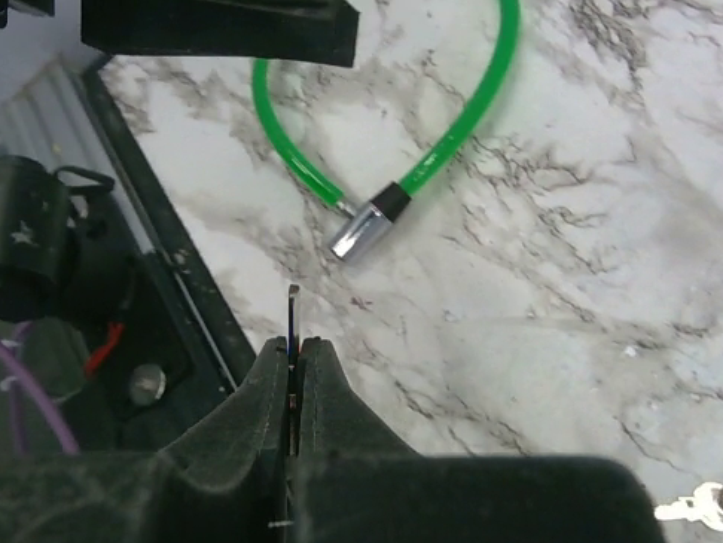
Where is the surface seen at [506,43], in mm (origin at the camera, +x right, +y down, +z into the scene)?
(90, -143, 371)

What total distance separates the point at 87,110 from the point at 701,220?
0.506 metres

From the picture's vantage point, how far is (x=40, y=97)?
57.1 centimetres

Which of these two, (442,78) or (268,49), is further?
(442,78)

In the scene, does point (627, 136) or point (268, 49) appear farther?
point (627, 136)

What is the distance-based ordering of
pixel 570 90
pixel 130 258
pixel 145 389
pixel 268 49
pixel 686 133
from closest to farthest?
pixel 268 49, pixel 686 133, pixel 570 90, pixel 145 389, pixel 130 258

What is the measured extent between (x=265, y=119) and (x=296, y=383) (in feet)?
1.020

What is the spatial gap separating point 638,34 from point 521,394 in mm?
229

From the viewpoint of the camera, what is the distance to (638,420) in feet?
0.960

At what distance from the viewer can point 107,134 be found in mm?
513

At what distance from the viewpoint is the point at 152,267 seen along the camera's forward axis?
43.7 cm

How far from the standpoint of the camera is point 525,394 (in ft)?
1.033

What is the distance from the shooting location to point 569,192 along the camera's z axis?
0.344m

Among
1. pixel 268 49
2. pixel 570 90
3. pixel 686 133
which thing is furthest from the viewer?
pixel 570 90

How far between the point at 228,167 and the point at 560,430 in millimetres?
297

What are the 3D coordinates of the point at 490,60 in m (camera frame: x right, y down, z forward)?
(0.080, -0.133, 0.371)

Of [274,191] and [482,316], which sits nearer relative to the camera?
[482,316]

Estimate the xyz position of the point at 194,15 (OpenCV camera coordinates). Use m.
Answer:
(-0.045, -0.069, 0.155)

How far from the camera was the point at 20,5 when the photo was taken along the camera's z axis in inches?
5.55

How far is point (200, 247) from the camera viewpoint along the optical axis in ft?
1.407

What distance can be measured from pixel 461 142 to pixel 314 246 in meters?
0.117

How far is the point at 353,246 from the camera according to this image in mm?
365

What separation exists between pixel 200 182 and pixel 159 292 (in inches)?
3.66
